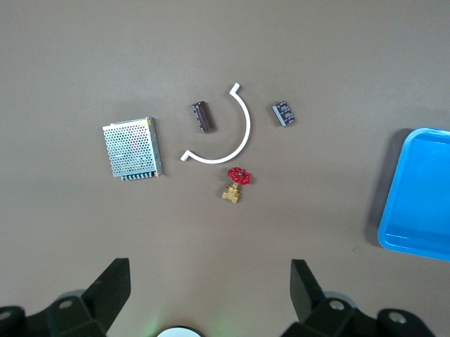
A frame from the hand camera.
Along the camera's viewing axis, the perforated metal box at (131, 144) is 22.5 inches out.
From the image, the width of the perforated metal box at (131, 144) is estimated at 4.1 inches.
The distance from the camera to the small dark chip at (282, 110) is 21.6 inches.
